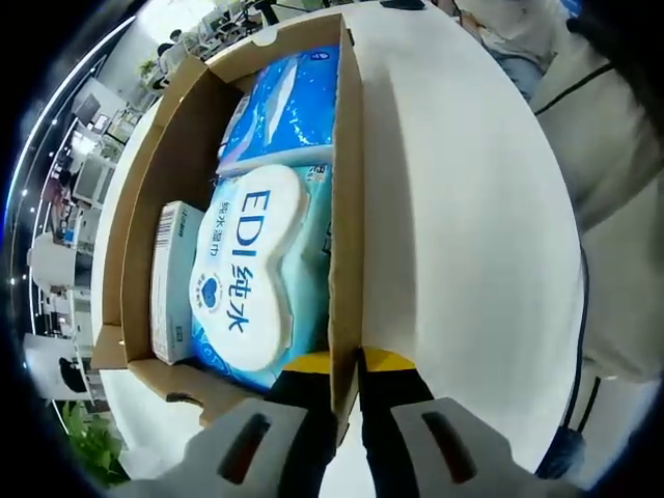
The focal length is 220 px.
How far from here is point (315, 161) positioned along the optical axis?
0.119 metres

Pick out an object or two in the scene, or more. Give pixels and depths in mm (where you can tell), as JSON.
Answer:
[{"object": "blue pack", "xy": [280, 105], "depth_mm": 125}, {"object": "small white carton", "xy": [171, 280], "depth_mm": 114}, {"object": "white table", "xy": [457, 208], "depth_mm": 138}, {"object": "open brown cardboard shoe box", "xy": [348, 156]}]

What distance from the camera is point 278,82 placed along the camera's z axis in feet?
0.431

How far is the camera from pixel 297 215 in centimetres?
10.1

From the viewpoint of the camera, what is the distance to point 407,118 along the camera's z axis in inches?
6.34

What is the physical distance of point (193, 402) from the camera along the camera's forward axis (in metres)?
0.077

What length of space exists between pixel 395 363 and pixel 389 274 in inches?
2.53

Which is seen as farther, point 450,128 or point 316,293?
point 450,128

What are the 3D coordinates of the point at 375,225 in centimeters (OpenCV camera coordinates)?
(2.1, -1.9, 15.0)

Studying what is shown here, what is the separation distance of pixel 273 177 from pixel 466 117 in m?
0.174

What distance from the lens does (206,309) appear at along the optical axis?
0.335 feet

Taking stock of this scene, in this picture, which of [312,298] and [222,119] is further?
[222,119]

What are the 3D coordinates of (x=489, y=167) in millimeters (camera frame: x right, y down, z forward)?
(115, -67, 136)

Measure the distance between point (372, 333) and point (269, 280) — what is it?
78mm

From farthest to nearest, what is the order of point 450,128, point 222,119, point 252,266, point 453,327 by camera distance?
point 222,119
point 450,128
point 453,327
point 252,266

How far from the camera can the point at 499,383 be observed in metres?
0.106

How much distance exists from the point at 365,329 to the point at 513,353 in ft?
0.364

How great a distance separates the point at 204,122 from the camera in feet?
0.512
